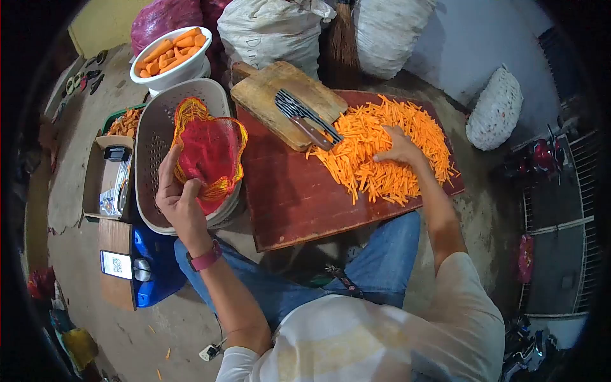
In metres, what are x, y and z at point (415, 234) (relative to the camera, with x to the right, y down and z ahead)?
(0.325, 0.109, 0.548)

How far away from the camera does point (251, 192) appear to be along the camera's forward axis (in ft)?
1.453

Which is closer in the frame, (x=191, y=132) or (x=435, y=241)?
(x=191, y=132)

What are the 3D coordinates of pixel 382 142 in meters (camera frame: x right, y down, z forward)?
(0.201, -0.168, 0.521)

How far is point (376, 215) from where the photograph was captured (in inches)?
20.29

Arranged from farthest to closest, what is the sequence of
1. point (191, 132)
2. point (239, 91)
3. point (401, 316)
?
1. point (239, 91)
2. point (191, 132)
3. point (401, 316)

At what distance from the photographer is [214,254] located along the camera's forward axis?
30.6 centimetres

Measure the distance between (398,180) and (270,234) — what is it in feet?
1.288

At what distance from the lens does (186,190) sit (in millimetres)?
246

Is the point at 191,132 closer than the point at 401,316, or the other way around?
the point at 401,316

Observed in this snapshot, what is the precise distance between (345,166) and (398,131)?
0.206 m

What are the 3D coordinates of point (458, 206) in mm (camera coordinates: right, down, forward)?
(1158, 53, 1237)

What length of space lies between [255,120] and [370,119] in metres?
0.345

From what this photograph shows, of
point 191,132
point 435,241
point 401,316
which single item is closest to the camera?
point 401,316

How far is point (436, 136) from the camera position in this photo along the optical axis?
605 mm

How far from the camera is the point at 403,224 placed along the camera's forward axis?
0.556 meters

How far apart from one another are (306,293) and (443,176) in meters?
0.642

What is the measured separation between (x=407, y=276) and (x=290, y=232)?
362mm

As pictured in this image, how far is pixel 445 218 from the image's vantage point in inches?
13.61

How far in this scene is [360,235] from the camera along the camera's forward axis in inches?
40.20

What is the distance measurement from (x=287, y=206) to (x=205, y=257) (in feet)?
0.735

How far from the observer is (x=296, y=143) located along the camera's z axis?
0.465 meters

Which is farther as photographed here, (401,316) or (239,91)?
(239,91)
